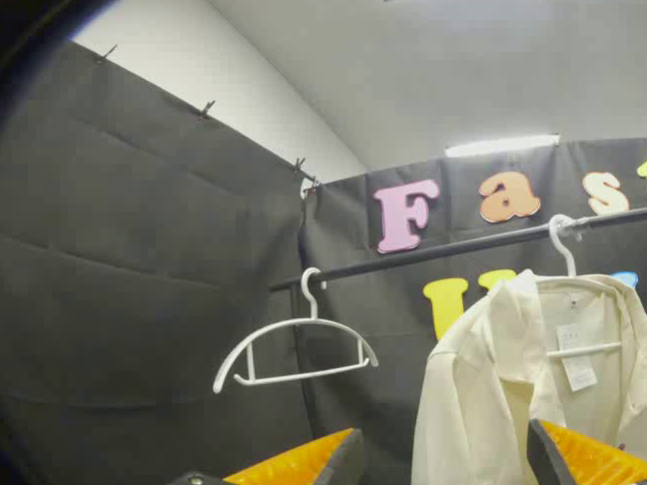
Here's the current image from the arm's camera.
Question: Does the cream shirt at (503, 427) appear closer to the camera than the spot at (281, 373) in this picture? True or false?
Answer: true

